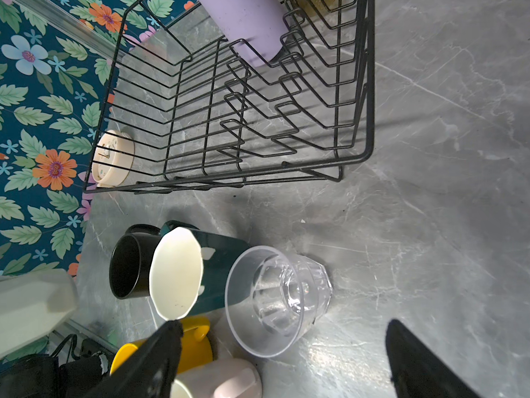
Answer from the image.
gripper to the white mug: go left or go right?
Left.

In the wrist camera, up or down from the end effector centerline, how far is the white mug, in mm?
Down by 147 millimeters.

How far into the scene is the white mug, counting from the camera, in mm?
About 208 millimeters.

